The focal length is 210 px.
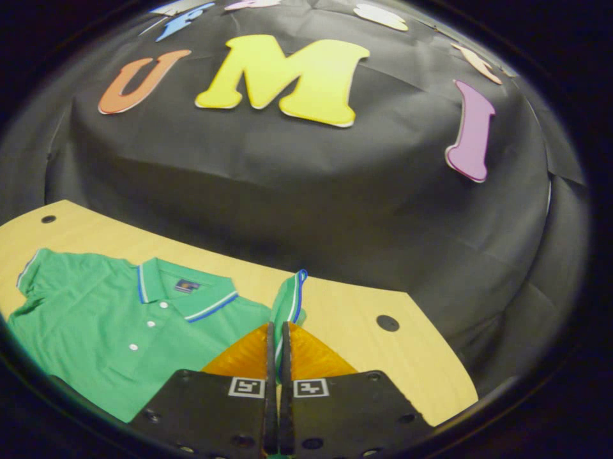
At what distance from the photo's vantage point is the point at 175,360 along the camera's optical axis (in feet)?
0.469

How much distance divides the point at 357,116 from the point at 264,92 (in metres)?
0.196

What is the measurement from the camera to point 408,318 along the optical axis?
372mm

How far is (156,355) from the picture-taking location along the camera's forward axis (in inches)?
5.35

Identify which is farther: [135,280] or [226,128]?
[226,128]

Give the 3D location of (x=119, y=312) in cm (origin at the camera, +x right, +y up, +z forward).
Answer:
(-24.1, -12.4, 15.7)

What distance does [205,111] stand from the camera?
0.321m

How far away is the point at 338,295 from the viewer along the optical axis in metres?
0.399

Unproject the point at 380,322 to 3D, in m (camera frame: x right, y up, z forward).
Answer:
(0.149, -0.201, 0.340)

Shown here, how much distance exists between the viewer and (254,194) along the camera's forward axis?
38.5 cm

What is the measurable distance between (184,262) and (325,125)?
408mm

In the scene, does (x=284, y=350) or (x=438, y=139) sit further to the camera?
(x=438, y=139)

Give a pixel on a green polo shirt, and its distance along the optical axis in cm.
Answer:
(127, 325), 14.9 cm

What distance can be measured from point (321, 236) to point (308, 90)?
35.1cm

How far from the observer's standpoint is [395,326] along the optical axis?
0.334 metres

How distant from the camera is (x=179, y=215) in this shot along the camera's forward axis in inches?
15.46

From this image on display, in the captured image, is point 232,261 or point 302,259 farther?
point 302,259

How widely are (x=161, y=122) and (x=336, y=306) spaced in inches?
23.07
